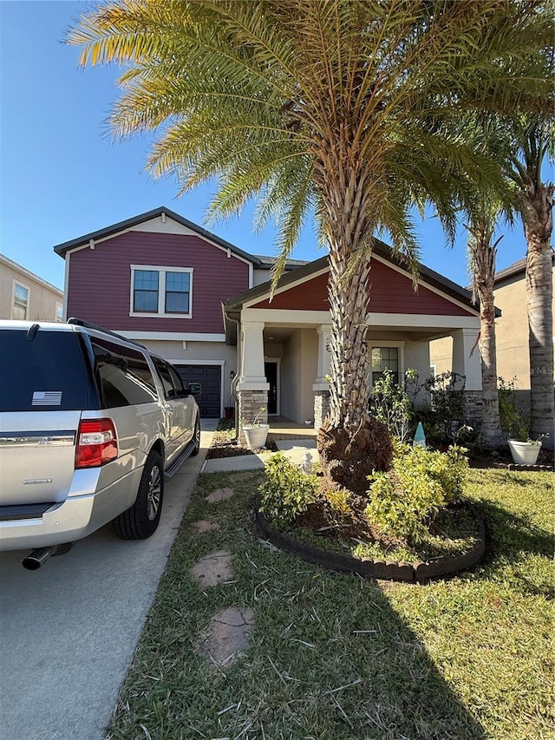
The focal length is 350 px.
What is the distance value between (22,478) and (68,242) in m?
14.2

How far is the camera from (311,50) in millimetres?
3639

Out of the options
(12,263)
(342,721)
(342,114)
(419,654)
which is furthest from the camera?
(12,263)

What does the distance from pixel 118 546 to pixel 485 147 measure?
8092 mm

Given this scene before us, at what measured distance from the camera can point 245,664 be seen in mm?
2117

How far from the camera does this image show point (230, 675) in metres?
2.04

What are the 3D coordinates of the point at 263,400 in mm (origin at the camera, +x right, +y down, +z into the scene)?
(-353, 748, 8727)

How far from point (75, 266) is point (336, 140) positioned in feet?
42.9

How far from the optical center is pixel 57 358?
109 inches

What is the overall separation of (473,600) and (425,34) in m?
5.38

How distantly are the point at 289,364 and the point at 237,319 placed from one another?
4.85m

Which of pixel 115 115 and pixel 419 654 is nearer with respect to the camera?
pixel 419 654

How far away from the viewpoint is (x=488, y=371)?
7875mm

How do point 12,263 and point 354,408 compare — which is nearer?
point 354,408

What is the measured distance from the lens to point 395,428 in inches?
285

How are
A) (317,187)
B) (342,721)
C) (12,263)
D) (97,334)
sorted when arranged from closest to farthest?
(342,721) → (97,334) → (317,187) → (12,263)

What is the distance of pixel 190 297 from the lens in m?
14.7

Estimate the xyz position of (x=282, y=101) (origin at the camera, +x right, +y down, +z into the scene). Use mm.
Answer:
(62, -3482, 4602)

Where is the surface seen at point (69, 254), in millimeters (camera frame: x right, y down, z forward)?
(-8238, -4575, 14047)

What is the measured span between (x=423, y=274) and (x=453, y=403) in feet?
11.3

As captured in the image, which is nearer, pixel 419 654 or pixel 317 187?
pixel 419 654

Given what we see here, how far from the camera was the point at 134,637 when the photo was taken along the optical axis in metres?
2.35

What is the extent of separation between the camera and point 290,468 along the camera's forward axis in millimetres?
4207
